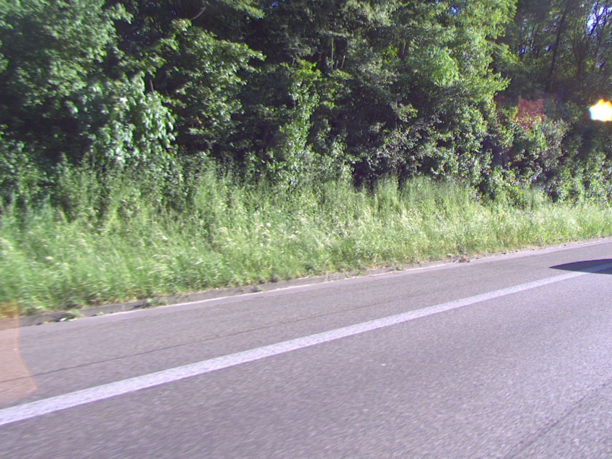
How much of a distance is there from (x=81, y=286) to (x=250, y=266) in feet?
9.72

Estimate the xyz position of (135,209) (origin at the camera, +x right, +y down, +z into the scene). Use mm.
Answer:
(-3718, -429, 10869)

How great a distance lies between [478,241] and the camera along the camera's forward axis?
45.1 feet

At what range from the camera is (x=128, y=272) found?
7527 millimetres

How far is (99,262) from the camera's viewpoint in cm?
870

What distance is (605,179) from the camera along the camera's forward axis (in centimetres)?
3124

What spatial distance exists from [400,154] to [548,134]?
10908mm

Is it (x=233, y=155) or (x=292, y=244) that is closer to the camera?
(x=292, y=244)

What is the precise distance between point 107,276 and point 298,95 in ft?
27.1

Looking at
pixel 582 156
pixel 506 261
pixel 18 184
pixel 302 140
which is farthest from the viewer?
pixel 582 156

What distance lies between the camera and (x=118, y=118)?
10813 millimetres

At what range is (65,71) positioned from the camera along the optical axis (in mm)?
10271

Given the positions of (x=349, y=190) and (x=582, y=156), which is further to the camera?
(x=582, y=156)

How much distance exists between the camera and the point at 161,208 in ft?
38.1

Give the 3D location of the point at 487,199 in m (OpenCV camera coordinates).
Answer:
(7.92, -1.27, 20.99)

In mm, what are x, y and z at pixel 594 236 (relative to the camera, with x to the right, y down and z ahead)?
(11609, 266, 19332)

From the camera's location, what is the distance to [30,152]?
1062 centimetres

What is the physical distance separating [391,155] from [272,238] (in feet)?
25.7

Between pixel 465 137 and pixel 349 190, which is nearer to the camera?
pixel 349 190

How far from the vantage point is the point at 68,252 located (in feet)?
26.4

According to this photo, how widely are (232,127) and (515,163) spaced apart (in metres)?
14.9

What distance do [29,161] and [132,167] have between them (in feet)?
6.35

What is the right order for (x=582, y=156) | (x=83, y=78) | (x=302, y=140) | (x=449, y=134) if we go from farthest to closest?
(x=582, y=156)
(x=449, y=134)
(x=302, y=140)
(x=83, y=78)
